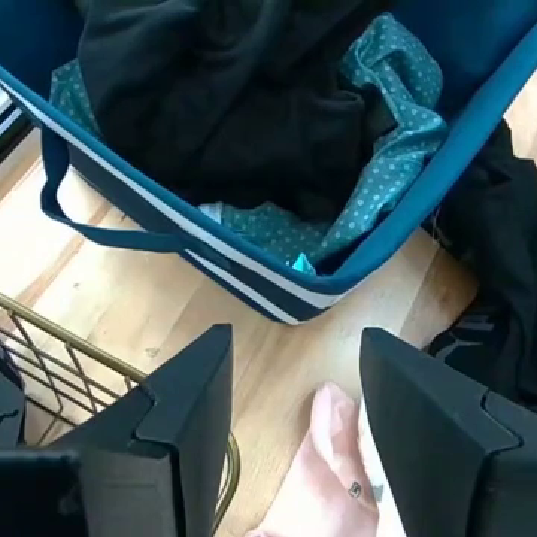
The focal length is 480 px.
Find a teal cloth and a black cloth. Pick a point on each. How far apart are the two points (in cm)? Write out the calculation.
Teal cloth: pixel (388, 61), depth ≈ 33.2 cm
Black cloth: pixel (231, 114), depth ≈ 29.0 cm
Offset across the image ≈ 11.8 cm
Depth offset = 33.2 − 29.0 = 4.2 cm
Distance = √(offset across the image² + depth offset²) = √(11.8² + 4.2²) = 12.5 cm
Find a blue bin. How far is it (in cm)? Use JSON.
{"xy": [487, 38], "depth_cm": 34.4}
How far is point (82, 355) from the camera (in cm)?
31.7
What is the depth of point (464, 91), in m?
0.373
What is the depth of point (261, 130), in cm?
29.0
